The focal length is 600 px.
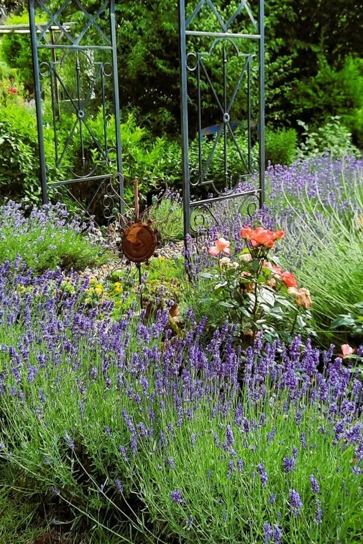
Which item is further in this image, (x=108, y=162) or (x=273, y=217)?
(x=108, y=162)

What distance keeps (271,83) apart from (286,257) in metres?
5.69

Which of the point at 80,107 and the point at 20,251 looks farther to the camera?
the point at 80,107

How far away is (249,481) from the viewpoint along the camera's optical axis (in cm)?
163

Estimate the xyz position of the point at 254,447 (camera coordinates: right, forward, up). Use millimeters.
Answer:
(194, 1642, -460)

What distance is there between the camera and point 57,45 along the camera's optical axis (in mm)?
4222

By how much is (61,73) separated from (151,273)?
4.23m

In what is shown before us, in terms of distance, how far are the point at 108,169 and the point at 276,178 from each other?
4.67ft

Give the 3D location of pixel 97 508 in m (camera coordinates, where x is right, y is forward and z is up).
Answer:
(-0.26, 1.98, -0.73)

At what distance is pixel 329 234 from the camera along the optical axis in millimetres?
3090

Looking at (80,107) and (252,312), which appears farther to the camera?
(80,107)

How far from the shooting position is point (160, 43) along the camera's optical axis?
7044mm

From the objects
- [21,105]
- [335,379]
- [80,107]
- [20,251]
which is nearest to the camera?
[335,379]

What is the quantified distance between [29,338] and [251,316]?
91cm

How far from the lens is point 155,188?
5.99 metres

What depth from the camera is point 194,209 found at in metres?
3.87

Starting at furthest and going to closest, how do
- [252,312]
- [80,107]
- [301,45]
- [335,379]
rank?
[301,45] > [80,107] > [252,312] > [335,379]

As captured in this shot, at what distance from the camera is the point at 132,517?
201 centimetres

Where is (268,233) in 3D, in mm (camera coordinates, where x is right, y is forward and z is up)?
(356, 2417, 157)

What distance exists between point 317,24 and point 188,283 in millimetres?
6910

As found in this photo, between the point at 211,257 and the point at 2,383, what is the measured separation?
1.41 meters

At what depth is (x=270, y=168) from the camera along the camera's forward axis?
591 centimetres

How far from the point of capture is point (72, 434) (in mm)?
2045
